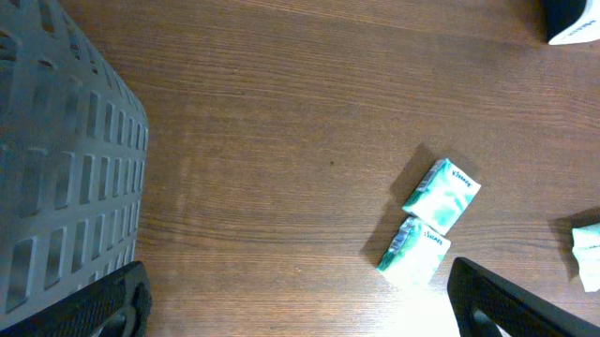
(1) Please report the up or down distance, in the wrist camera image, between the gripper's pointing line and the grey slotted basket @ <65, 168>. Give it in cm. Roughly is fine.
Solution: up: 1 centimeter
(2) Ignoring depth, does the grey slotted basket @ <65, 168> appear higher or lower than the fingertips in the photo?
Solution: higher
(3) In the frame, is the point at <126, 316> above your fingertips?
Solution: no
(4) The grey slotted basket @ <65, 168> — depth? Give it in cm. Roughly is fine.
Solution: 14 centimeters
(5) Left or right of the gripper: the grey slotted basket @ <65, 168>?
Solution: left
